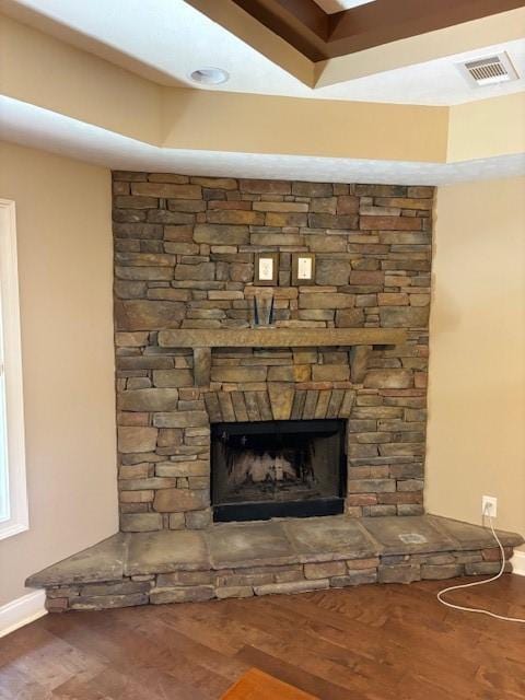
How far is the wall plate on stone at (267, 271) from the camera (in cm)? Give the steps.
Edges: (266, 252), (266, 285)
Actual size ≈ 18.5 cm
Size in pixels = 285 - 252 = 33 px
Focal length ≈ 510 px
Distance = focal length · actual size / size in pixels = 510 · 18.5 / 33 = 285.9 cm
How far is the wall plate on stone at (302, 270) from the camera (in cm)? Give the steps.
Edges: (303, 252), (303, 284)
Actual size ≈ 17.9 cm
Size in pixels = 284 - 252 = 32 px
Distance = focal length · actual size / size in pixels = 510 · 17.9 / 32 = 285.3 cm
